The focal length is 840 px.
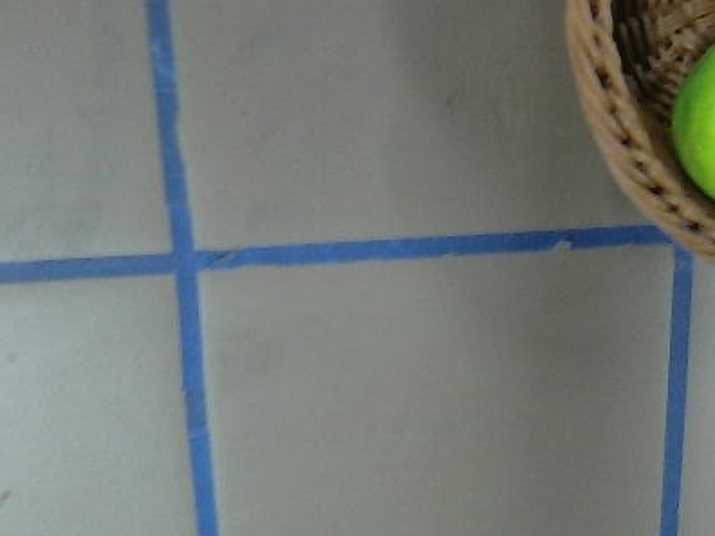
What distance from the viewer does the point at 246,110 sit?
36.6 cm

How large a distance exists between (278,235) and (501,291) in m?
0.108

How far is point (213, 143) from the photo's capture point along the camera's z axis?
1.206ft

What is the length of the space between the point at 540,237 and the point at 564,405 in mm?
86

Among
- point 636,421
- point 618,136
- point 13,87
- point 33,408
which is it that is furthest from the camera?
point 636,421

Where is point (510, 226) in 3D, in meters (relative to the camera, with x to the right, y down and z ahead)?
(0.071, -0.019, 0.392)

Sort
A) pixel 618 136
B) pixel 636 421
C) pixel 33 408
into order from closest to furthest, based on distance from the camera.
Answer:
pixel 618 136
pixel 33 408
pixel 636 421

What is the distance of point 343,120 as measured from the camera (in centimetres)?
37.2

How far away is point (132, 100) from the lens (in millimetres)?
359

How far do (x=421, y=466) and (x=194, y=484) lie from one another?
111 millimetres

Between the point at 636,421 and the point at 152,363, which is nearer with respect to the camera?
the point at 152,363

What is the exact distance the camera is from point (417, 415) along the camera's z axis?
16.08 inches

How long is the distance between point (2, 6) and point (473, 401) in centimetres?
27.5

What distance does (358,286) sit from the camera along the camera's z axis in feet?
1.280

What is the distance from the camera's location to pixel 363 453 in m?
0.410

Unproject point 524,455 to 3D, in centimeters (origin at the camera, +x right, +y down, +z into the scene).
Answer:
(8.3, 9.4, 42.0)

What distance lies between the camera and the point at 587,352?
0.412m

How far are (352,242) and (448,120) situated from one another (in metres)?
0.070

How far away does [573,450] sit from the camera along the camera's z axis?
0.423 meters

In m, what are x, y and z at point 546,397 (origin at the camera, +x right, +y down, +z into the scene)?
(0.093, 0.064, 0.414)

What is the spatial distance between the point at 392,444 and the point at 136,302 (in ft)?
0.461

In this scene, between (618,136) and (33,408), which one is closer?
(618,136)
